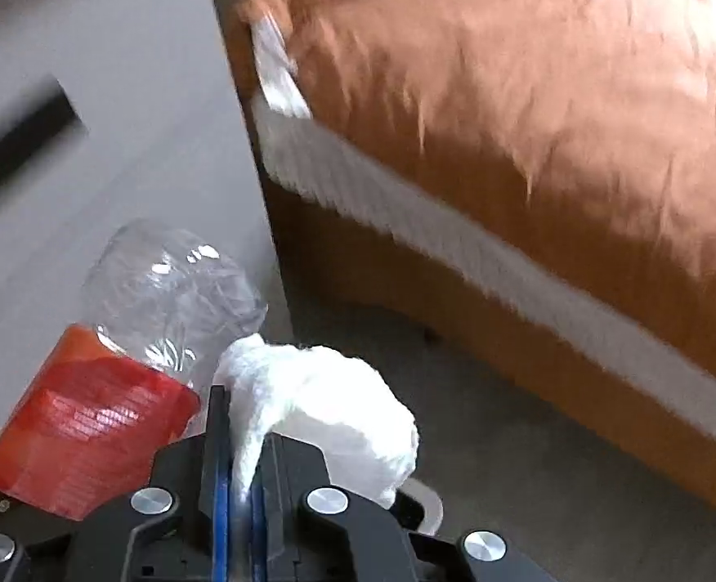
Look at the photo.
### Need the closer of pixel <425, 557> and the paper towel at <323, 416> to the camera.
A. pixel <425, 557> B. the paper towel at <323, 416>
A

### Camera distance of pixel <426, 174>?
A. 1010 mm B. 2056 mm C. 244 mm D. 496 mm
D

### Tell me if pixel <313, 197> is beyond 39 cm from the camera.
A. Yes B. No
A

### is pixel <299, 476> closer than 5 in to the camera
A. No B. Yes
B

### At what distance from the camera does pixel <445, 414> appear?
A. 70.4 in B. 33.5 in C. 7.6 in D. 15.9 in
B

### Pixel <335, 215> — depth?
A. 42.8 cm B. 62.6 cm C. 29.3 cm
B

